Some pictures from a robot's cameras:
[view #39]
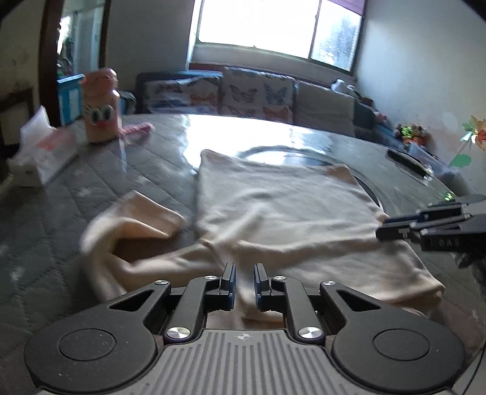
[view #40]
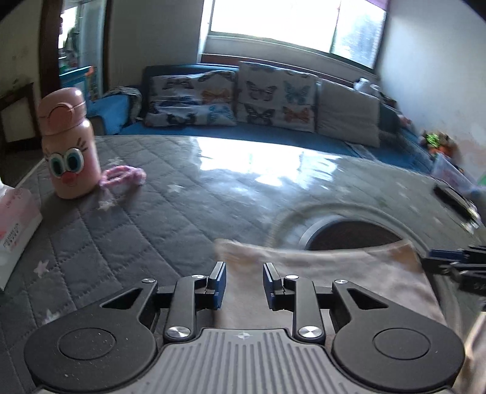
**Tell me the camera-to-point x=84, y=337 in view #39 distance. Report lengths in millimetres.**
47 mm.

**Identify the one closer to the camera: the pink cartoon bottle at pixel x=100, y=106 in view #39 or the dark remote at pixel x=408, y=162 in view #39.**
The pink cartoon bottle.

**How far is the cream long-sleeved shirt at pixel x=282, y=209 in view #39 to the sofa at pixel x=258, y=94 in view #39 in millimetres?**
1687 mm.

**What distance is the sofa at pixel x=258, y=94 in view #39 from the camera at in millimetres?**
1669 mm.

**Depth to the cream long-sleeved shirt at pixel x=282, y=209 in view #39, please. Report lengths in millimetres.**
291 mm.

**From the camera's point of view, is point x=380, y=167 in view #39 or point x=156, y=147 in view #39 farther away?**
Point x=380, y=167 in view #39.

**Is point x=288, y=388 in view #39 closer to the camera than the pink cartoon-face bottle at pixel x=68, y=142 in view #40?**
Yep.

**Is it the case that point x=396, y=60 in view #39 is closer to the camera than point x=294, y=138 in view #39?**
Nope.

